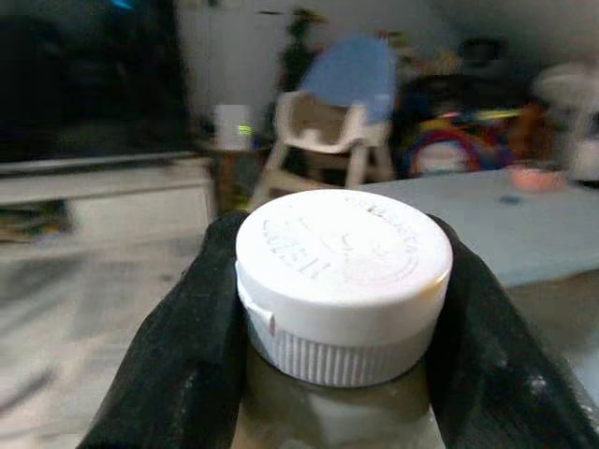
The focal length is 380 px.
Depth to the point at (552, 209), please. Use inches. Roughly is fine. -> 37 in
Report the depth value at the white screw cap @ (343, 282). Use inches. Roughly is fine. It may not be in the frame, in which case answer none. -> 2 in
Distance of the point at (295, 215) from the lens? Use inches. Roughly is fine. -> 3 in
